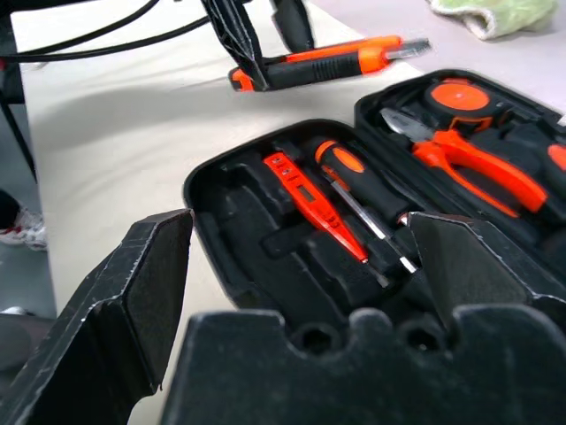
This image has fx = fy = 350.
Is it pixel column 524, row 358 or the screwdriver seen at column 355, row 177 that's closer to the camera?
I'd say pixel column 524, row 358.
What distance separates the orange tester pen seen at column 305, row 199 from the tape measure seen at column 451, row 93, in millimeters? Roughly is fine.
~165 mm
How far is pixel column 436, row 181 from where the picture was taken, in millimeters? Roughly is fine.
Pixel column 436, row 181 sits about 230 mm away.
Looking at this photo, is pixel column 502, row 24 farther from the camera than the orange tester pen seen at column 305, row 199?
Yes
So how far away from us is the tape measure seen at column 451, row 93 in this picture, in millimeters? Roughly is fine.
It's about 290 mm away.
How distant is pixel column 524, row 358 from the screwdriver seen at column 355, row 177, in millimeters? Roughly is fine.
Straight line: 201 mm.
